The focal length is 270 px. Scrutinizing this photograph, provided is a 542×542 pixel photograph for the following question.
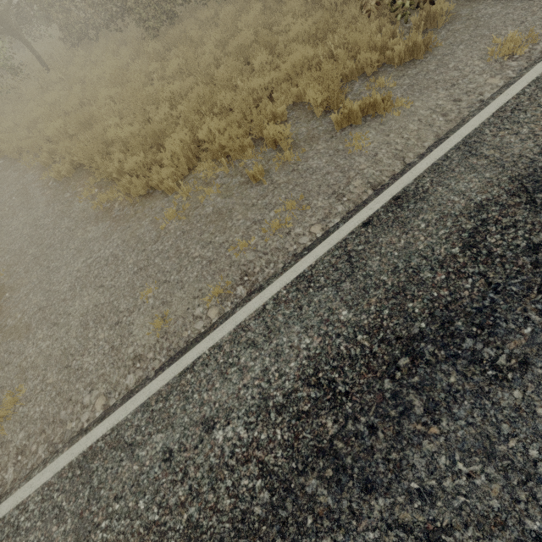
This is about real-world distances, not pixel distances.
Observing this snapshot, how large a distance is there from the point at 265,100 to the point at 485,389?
658 cm

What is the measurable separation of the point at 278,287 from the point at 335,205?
1654 millimetres

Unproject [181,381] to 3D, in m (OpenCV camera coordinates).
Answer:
(-1.13, 1.39, 3.42)

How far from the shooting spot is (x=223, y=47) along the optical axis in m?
9.02

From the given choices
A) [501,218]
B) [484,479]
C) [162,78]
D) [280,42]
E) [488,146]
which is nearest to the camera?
[484,479]

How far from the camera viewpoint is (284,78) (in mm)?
6211

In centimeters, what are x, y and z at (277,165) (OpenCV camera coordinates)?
(12, -197, 506)

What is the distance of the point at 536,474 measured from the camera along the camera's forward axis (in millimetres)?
2070

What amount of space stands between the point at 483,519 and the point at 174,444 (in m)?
2.87

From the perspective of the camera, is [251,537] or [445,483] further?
[251,537]

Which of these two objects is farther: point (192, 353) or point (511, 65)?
point (511, 65)

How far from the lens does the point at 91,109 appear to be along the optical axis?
30.2ft

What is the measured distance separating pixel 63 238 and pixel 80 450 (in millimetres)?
5058

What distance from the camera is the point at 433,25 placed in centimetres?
578

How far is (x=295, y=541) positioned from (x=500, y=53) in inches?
297

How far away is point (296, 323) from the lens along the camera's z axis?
3312mm

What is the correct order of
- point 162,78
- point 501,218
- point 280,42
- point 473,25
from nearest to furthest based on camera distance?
point 501,218
point 473,25
point 280,42
point 162,78

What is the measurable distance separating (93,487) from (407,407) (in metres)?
3.55

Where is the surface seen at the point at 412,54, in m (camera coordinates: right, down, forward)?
(2.85, -4.35, 5.45)

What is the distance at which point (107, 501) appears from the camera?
296 centimetres

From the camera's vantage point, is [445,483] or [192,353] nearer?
[445,483]

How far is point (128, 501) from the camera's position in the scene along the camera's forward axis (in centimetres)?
289

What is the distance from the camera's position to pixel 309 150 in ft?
16.7
